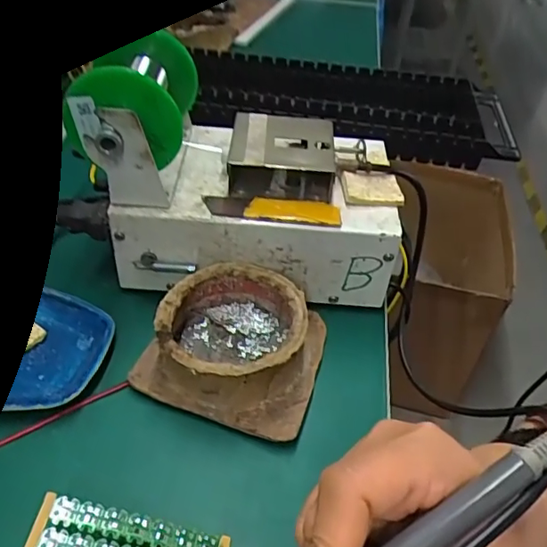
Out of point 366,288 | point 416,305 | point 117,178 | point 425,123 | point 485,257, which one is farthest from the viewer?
point 485,257

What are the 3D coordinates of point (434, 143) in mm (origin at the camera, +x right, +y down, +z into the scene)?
(149, -120, 503)

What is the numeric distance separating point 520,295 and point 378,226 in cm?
159.0

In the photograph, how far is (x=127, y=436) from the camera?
30.0cm

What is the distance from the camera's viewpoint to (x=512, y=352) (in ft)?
5.72

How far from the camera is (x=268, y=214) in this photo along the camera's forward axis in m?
0.33

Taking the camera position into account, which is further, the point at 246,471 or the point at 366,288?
the point at 366,288

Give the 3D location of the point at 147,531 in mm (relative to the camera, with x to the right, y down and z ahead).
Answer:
(-57, 117, 247)

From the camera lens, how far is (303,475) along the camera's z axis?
0.29 meters

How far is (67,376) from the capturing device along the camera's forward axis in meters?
0.32

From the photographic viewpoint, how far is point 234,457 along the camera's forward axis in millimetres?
292

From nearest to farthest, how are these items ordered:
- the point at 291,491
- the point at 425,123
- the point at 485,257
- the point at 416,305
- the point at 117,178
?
the point at 291,491 → the point at 117,178 → the point at 425,123 → the point at 416,305 → the point at 485,257

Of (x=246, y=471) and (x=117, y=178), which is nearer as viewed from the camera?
(x=246, y=471)

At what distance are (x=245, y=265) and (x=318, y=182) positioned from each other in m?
0.07

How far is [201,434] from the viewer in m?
0.30

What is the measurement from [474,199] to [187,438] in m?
1.10

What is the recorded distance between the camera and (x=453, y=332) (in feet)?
3.25

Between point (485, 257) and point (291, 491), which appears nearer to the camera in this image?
point (291, 491)

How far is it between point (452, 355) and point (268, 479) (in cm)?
81.0

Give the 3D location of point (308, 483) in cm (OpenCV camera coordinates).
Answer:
(1.9, 11.1, 28.7)

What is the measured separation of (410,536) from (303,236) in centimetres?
17.9

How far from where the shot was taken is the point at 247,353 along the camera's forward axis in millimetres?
333

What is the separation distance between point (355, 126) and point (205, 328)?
0.27 meters
